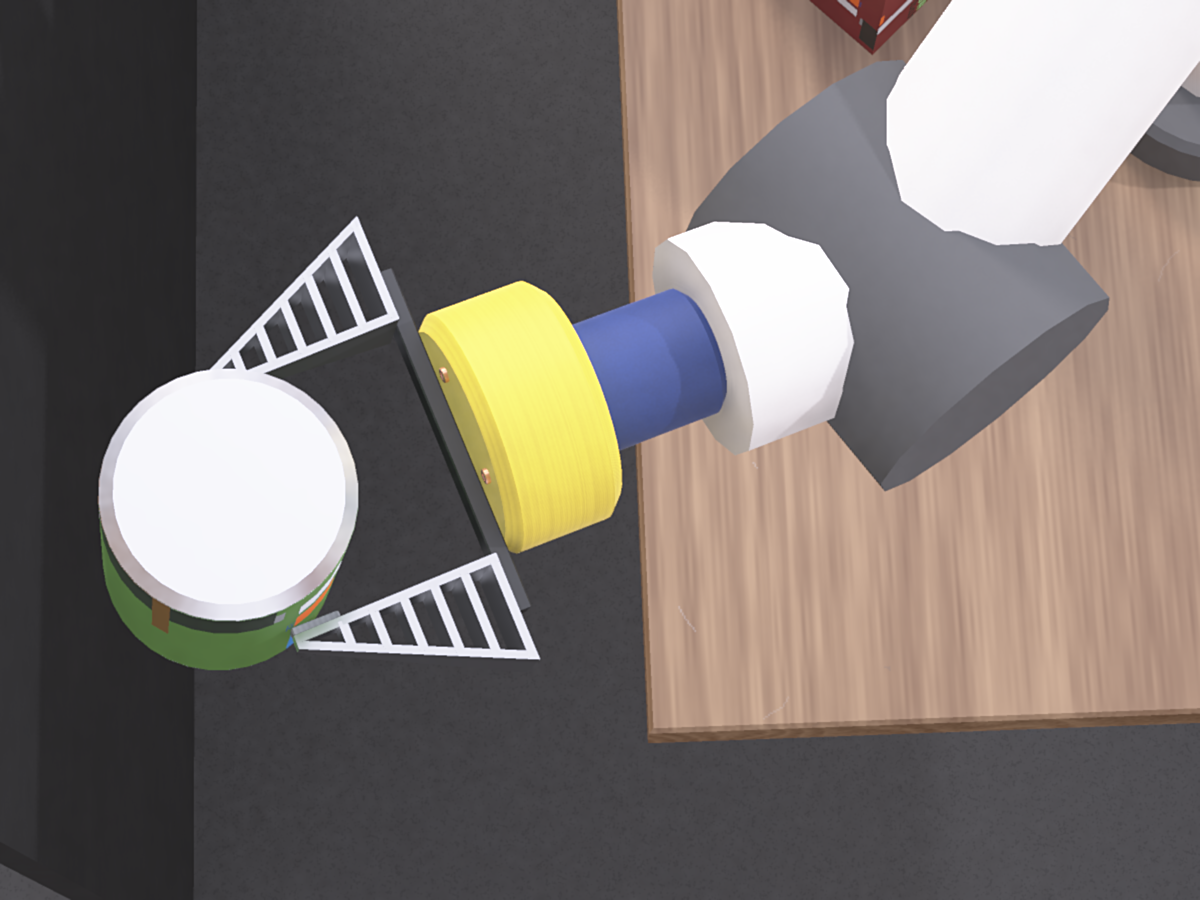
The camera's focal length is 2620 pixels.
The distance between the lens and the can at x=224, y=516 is seventy-five centimetres.
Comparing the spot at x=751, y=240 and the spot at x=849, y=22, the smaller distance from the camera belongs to the spot at x=751, y=240.
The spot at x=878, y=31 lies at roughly one hundred nineteen centimetres from the camera.
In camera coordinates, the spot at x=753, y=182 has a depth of eighty-three centimetres.
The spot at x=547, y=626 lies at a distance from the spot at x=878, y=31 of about ninety centimetres.
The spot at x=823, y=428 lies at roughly one hundred seventeen centimetres from the camera.
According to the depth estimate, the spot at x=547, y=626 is two hundred two centimetres from the camera.
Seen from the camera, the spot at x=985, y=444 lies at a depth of one hundred sixteen centimetres.
